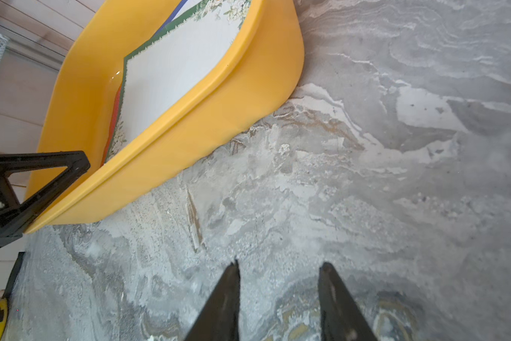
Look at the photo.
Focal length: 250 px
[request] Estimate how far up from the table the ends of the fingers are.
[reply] 0.050 metres
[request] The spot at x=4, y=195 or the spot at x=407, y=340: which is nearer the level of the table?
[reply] the spot at x=407, y=340
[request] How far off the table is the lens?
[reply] 0.138 metres
